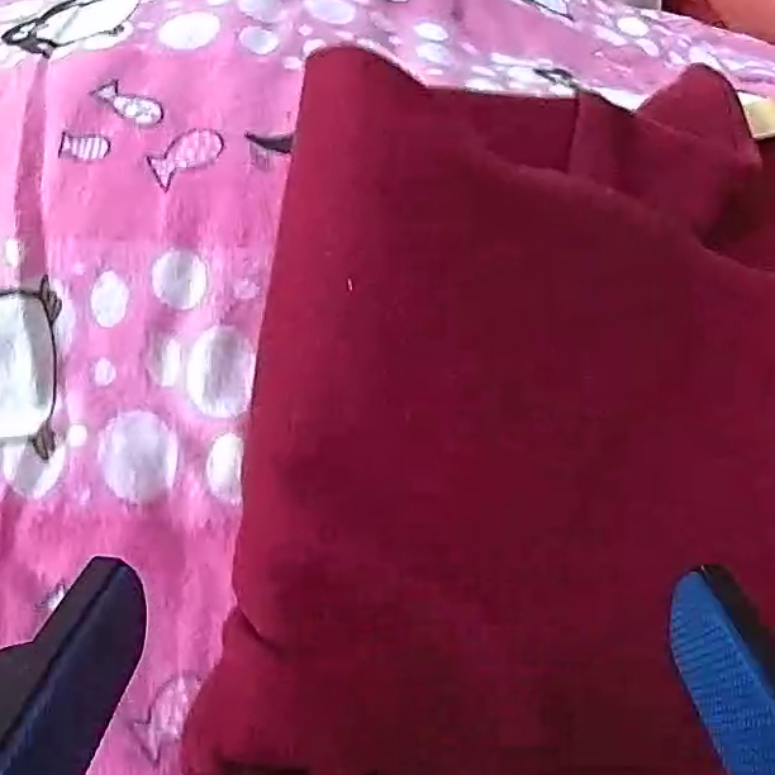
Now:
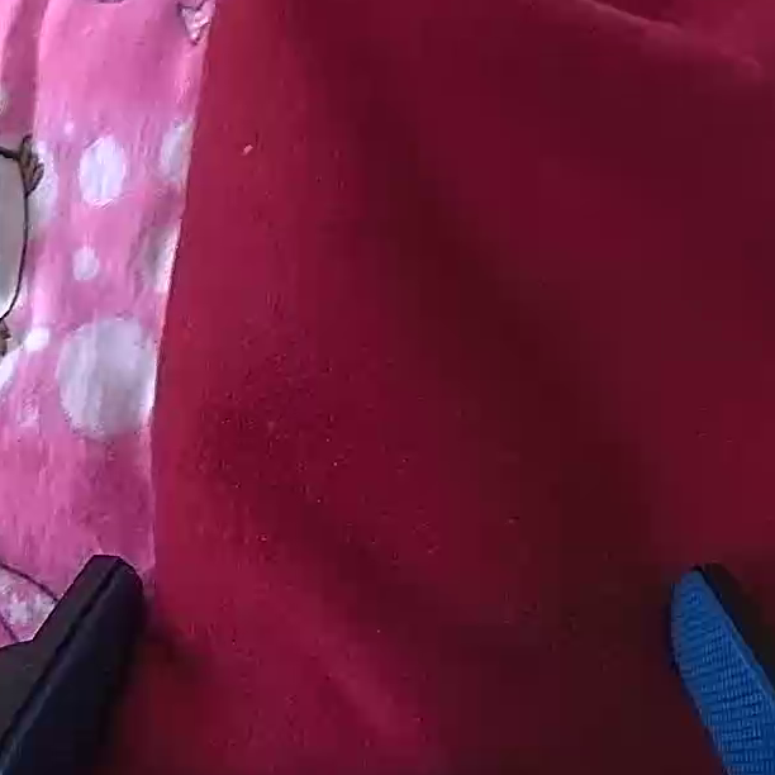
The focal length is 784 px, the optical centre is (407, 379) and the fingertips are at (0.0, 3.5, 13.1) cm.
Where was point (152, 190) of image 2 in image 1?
[150, 309]
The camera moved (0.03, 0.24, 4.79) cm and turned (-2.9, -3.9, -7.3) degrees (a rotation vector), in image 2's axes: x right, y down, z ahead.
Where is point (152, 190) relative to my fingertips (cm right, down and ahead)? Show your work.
Match in image 1: (150, 309)
Lens distortion: noticeable, but triangulation still works here
With the camera's turn undone = (150, 309) rotated by (2.9, 3.9, 7.3) degrees = (219, 242)
Disparity in x = 219 - 152 = 67 px
Pixels from centre = 219 - 407 = -188 px
Depth = (focal length * move right - pixels from centre * move ahead) / disparity = (784 * 0.03 - (-188) * 4.79) / 67 = (23.52 - (-900.52)) / 67 = 924.04 / 67 = 13.8 cm
Right of the camera: about -4.8 cm
Down from the camera: about -3.5 cm
Offset = (right, down, depth) - fingertips = (-4.8, -3.5, 13.8) - (0.0, 3.5, 13.1) = (-4.8, -7.0, 0.7) cm
Would the fingertips close on that exact spot? no
